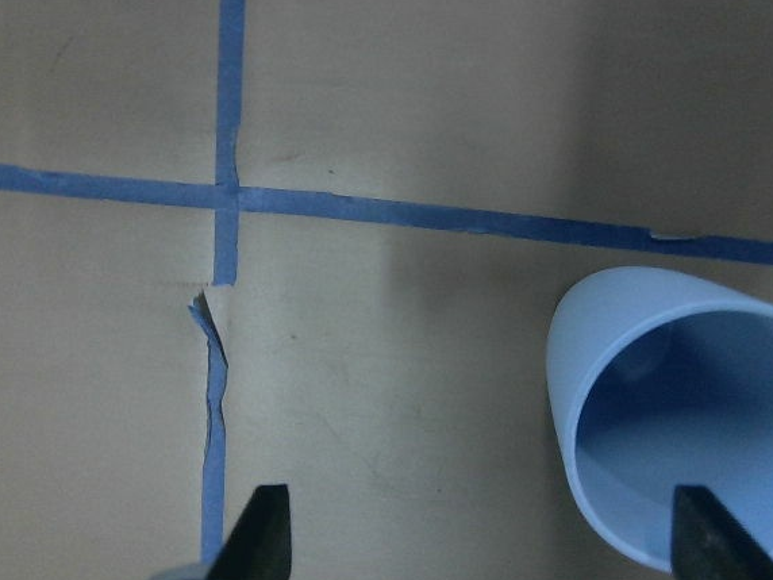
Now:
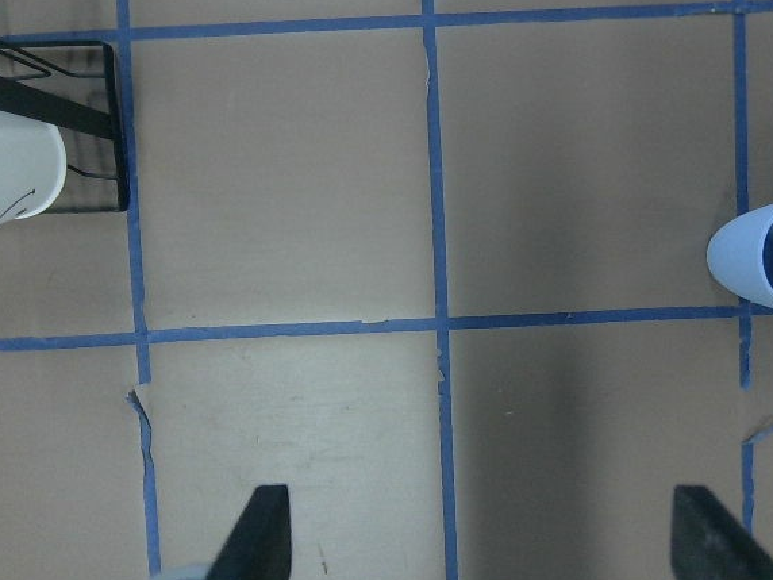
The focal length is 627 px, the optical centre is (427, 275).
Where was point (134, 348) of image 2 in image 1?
[211, 215]
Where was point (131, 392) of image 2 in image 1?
[199, 298]
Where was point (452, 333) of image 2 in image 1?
out of view
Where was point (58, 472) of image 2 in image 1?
[54, 416]
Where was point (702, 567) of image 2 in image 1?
on the gripper
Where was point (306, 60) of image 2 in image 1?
out of view
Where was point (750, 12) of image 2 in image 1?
out of view
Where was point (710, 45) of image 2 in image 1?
out of view
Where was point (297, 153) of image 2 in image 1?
out of view
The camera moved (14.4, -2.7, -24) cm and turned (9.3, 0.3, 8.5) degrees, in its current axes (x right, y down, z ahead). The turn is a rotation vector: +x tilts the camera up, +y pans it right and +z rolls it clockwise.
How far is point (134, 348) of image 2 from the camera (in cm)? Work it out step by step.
Match in image 1: (211, 215)
Lens distortion: small
Corrected for the turn = (211, 215) rotated by (-9.3, -0.3, -8.5) degrees = (208, 350)
Parallax in x = 208 - 134 = 74 px
Pixels from centre = 208 - 427 = -219 px
Depth = (focal length × move right - pixels from centre × move ahead) / parallax = (627 × 14.4 - (-219) × (-24)) / 74 = (9028.8 - 5256) / 74 = 3772.8 / 74 = 51.0 cm
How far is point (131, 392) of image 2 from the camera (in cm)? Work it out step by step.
Match in image 1: (199, 298)
Lens distortion: small
Corrected for the turn = (199, 298) rotated by (-9.3, -0.3, -8.5) degrees = (204, 436)
Parallax in x = 204 - 131 = 73 px
Pixels from centre = 204 - 427 = -223 px
Depth = (focal length × move right - pixels from centre × move ahead) / parallax = (627 × 14.4 - (-223) × (-24)) / 73 = (9028.8 - 5352) / 73 = 3676.8 / 73 = 50.4 cm
